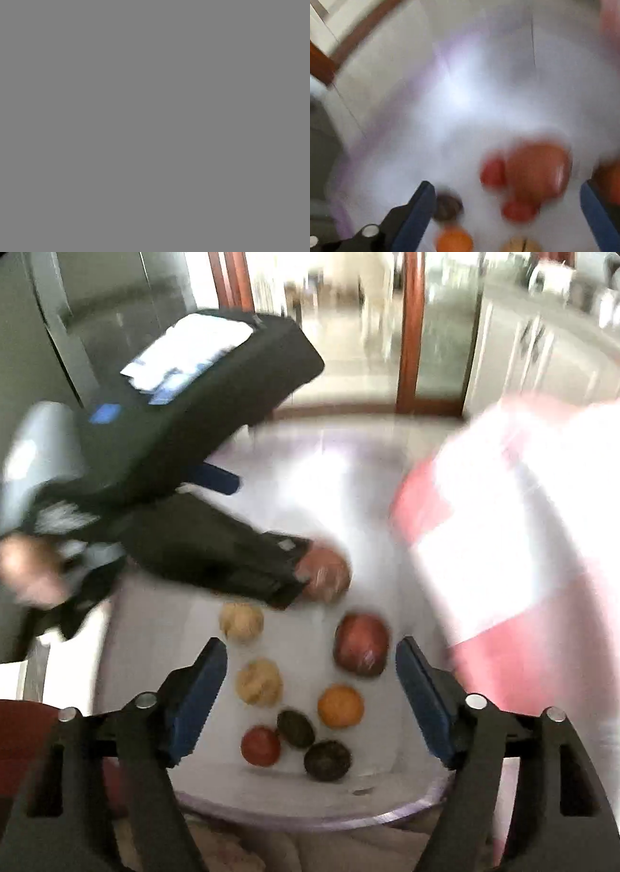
<question>Compute the depth of point x=447, y=0 in camera coordinates. Tell me briefly.</question>
<answer>Somewhere near 105.8 centimeters.</answer>
<question>Compute the depth of the dark fruit at x=447, y=206 in camera coordinates. Tell me briefly.</question>
<answer>Somewhere near 23.1 centimeters.</answer>
<question>Compute the depth of the big red fruit at x=536, y=175 in camera coordinates. Tell me briefly.</question>
<answer>Somewhere near 17.6 centimeters.</answer>
<question>Compute the depth of the white table at x=473, y=103 in camera coordinates. Tell me briefly.</question>
<answer>Somewhere near 25.4 centimeters.</answer>
<question>Compute the depth of point x=396, y=9 in camera coordinates. Tell me briefly.</question>
<answer>Somewhere near 116.3 centimeters.</answer>
